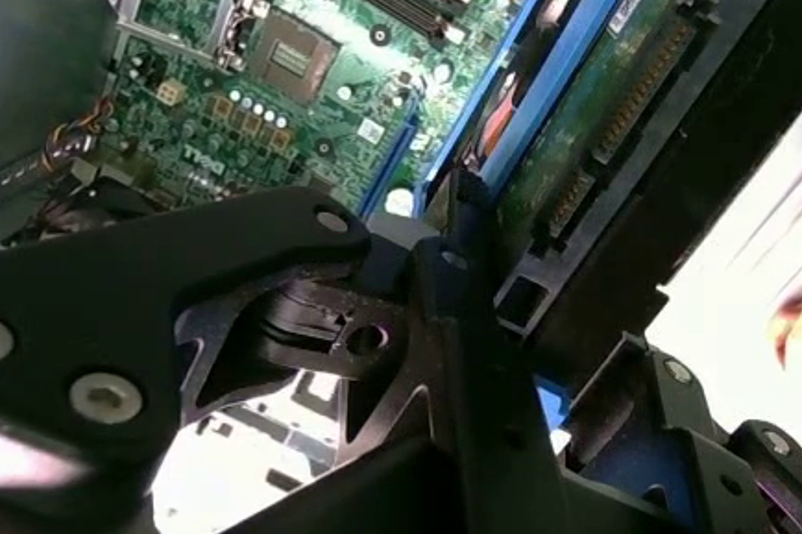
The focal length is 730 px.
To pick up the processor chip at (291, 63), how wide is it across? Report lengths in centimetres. 4.0 cm.
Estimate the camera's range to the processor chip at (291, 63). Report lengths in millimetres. 415 mm.
